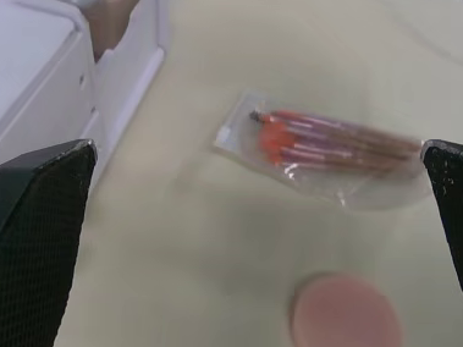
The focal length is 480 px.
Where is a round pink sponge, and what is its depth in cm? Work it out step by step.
Position in the image: (345, 324)
Opposite edges: (292, 331), (400, 331)
Size in pixels = 400 - 292 = 108 px
Actual size ~ 5.6 cm
Depth = focal length * actual size / size in pixels = 480 * 5.6 / 108 = 24.9 cm
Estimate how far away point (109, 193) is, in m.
0.302
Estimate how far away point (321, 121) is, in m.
0.342
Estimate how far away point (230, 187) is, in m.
0.309
